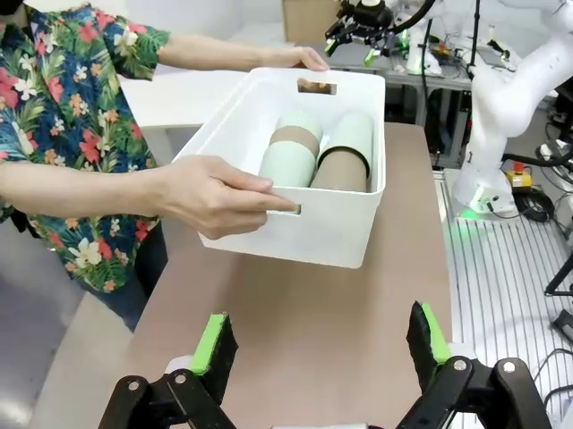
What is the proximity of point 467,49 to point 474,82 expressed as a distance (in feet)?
6.016

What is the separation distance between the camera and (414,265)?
0.632 metres

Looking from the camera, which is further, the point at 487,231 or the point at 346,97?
the point at 487,231

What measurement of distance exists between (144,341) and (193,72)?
151.3 cm

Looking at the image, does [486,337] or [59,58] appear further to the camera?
[486,337]

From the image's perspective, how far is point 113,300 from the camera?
760 mm

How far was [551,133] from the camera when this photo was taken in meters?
2.546

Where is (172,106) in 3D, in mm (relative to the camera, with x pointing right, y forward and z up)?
(-510, 1310, 502)

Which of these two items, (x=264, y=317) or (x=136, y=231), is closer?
(x=264, y=317)

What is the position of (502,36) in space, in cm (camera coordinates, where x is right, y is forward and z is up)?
(219.1, 239.9, 188.4)

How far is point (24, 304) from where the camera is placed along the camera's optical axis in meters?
1.661

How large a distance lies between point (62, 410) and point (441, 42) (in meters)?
3.581

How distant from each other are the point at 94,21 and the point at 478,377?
79.2cm

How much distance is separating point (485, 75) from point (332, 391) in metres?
0.834

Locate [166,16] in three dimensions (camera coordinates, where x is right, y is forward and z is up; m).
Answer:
(-0.838, 1.810, 1.403)

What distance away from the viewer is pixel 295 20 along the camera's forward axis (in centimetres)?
191.7

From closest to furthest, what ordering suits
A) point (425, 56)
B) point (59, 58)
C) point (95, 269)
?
1. point (59, 58)
2. point (95, 269)
3. point (425, 56)

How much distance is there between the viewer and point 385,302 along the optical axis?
0.580 m

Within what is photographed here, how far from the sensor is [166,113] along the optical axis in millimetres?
1272

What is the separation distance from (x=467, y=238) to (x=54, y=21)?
3.780 ft

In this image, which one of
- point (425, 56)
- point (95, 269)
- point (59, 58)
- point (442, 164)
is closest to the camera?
point (59, 58)

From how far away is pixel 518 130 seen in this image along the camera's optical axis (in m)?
0.636

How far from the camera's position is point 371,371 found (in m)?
0.491
